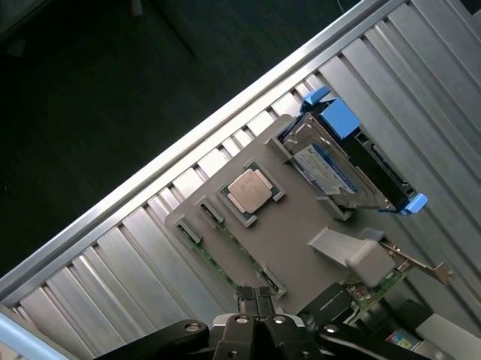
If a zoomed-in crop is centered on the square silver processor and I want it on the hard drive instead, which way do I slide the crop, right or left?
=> right
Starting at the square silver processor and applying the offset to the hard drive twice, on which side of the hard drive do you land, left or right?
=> right
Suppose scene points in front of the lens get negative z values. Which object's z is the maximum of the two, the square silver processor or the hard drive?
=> the hard drive
